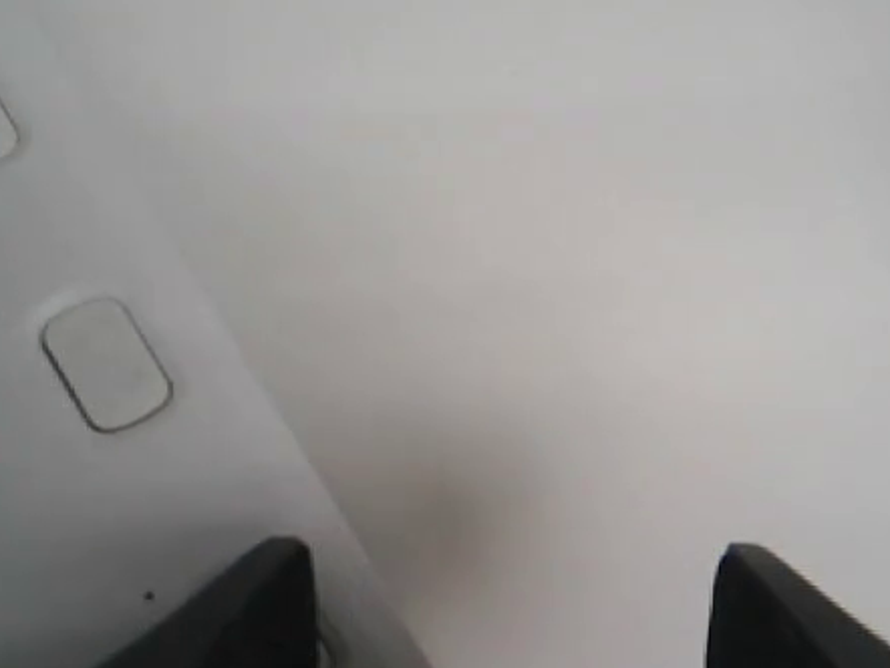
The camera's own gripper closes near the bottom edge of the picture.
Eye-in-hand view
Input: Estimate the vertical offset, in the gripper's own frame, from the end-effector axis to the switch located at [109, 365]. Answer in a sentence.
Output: The up/down offset of the switch located at [109, 365] from the tool axis, in the gripper's own frame, is 1.3 inches up.
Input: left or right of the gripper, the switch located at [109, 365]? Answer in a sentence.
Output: In the photo, the switch located at [109, 365] is found to the left of the gripper.
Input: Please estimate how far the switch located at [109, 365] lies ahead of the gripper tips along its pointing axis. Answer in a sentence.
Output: The remaining forward travel before the fingers are even with the switch located at [109, 365] is 0.6 inches.
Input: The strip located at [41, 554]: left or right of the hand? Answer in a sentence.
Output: From the hand's current position, the strip located at [41, 554] is to the left.
